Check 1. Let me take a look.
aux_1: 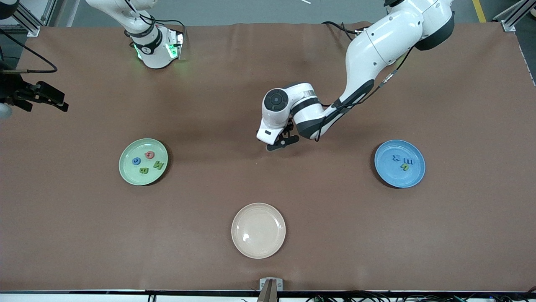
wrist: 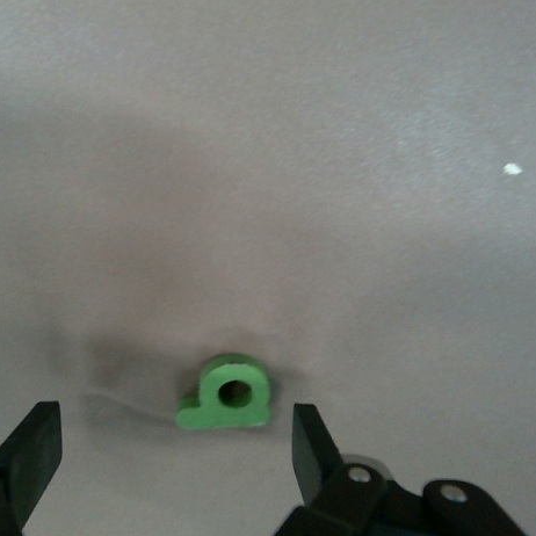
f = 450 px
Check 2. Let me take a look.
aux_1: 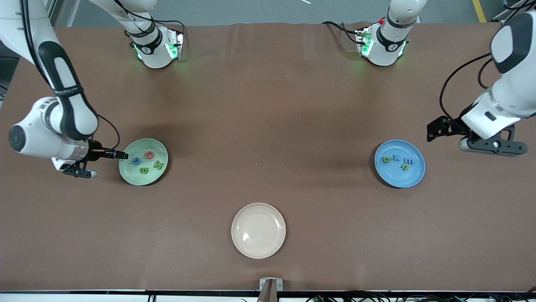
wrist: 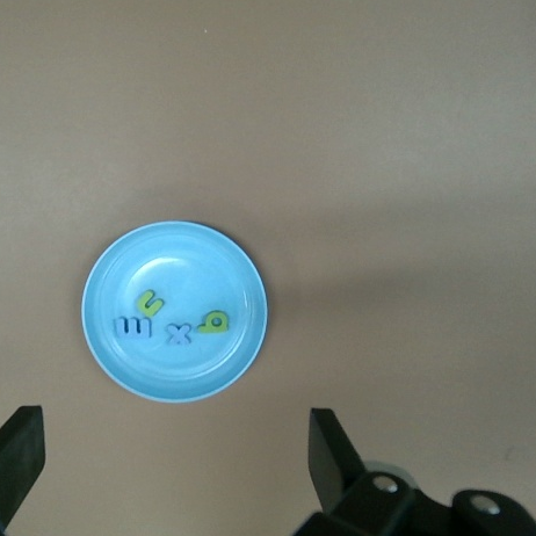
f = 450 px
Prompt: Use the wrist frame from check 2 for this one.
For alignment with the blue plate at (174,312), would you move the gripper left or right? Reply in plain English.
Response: The blue plate at (174,312)? left.

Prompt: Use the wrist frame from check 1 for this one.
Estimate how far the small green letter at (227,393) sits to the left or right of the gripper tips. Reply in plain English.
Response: 1.9 cm right.

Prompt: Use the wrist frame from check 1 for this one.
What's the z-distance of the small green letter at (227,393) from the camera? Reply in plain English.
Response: It's 15.9 cm away.

